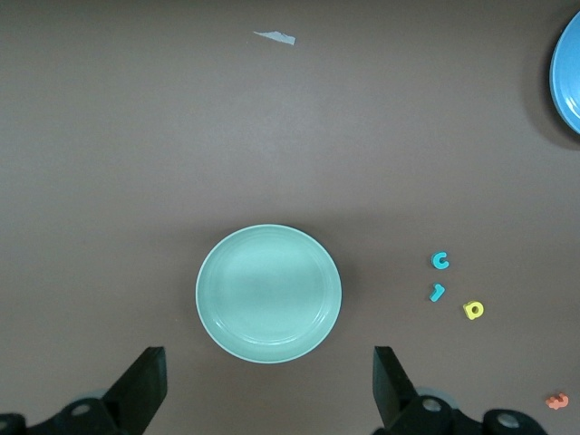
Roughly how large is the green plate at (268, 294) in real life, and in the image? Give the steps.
True size ≈ 19.7 cm
Edge pixels: (196, 294), (341, 294)
Apparent size = 341 - 196 = 145 px
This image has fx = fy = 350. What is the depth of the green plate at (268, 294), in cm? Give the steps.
Distance from the camera = focal length · true size / apparent size = 350 · 19.7 / 145 = 47.6 cm
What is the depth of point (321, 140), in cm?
47.5
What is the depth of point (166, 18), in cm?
44.6
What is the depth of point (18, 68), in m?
0.447
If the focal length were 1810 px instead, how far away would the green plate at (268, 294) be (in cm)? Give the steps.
Distance from the camera = focal length · true size / apparent size = 1810 · 19.7 / 145 = 245.9 cm
